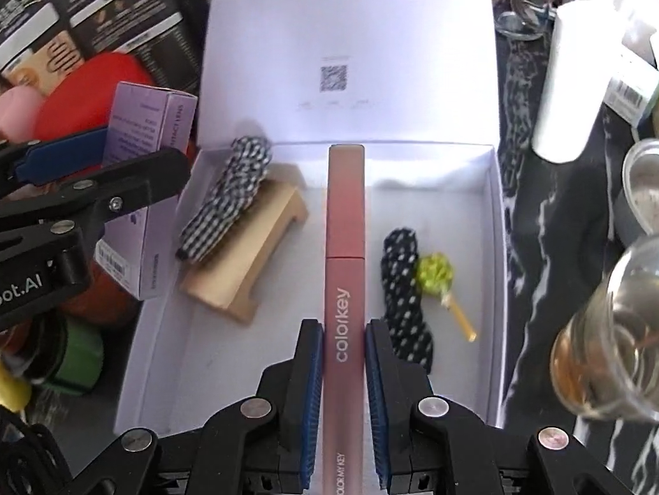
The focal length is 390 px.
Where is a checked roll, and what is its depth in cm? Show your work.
Pixel: (225, 194)
Opposite edges: (190, 264), (263, 137)
Apparent size = sqrt((263 - 190)**2 + (264 - 137)**2) = 146 px
Real size ~ 10.0 cm
Distance from the camera = focal length * real size / apparent size = 390 * 10.0 / 146 = 26.7 cm
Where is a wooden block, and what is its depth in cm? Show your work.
Pixel: (249, 254)
Opposite edges: (211, 308), (282, 178)
Apparent size = sqrt((282 - 211)**2 + (308 - 178)**2) = 148 px
Real size ~ 10.4 cm
Distance from the camera = focal length * real size / apparent size = 390 * 10.4 / 148 = 27.4 cm
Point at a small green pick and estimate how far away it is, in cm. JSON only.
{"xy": [438, 280], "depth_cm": 23.7}
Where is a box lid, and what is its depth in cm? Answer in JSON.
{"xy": [352, 15], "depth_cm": 25.1}
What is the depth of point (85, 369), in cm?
25.6
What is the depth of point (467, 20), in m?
0.232
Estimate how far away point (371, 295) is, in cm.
26.5
